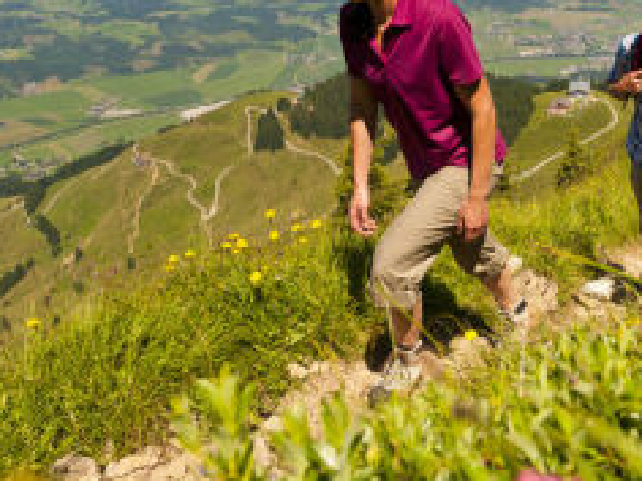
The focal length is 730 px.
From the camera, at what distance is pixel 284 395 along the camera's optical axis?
5525 mm

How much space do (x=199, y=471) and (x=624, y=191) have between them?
6.39 meters

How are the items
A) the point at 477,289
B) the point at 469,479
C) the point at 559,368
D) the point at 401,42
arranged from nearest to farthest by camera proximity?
the point at 469,479 < the point at 559,368 < the point at 401,42 < the point at 477,289

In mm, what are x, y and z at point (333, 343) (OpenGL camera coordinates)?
(150, -775, -5898)

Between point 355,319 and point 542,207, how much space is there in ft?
12.1

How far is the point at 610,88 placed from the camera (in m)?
5.74

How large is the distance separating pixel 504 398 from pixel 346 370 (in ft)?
11.2

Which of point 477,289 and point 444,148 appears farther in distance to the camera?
point 477,289

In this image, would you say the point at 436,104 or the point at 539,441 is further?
the point at 436,104

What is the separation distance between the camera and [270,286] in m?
6.10

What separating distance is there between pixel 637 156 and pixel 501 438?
4543mm

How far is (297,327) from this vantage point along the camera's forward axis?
5.90 m

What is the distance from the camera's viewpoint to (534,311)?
6.29m

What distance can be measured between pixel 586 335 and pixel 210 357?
326cm

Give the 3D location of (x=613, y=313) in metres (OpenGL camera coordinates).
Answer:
(1.74, -0.44, -4.14)

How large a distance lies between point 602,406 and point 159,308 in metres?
4.34

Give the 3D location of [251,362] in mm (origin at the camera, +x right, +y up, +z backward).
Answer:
(-431, -842, -5580)

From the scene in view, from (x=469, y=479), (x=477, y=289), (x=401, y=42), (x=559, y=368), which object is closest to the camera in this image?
(x=469, y=479)

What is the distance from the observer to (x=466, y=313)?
6399mm

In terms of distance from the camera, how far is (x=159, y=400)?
524 cm

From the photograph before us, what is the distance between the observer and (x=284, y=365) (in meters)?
5.65

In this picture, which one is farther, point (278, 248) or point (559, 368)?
point (278, 248)

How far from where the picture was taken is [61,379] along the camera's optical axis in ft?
17.5
